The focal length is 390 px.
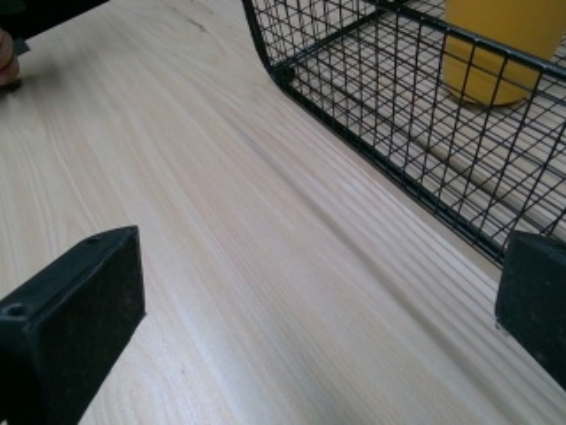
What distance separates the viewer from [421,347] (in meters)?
0.176

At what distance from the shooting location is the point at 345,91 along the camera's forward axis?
28.9 cm

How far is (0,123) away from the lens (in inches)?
14.59

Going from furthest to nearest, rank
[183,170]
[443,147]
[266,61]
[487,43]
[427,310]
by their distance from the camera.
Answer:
[266,61]
[183,170]
[443,147]
[427,310]
[487,43]

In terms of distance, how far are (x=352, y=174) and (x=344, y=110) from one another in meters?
0.058

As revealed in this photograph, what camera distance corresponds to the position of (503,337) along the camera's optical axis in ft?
0.565

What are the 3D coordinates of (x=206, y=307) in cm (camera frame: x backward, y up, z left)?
(-21.0, -5.2, 4.2)

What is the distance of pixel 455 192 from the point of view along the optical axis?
22.0 cm

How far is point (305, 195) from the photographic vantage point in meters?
0.243

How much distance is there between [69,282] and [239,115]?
10.04 inches

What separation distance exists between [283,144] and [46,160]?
0.204 metres

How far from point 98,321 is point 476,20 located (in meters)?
0.231

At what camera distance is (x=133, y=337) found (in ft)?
0.679

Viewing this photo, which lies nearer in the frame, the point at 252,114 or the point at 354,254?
the point at 354,254

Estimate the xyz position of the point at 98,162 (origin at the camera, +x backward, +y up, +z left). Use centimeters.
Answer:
(-30.5, 4.0, 14.8)

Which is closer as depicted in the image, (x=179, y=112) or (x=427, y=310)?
(x=427, y=310)

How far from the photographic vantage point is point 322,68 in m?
0.317
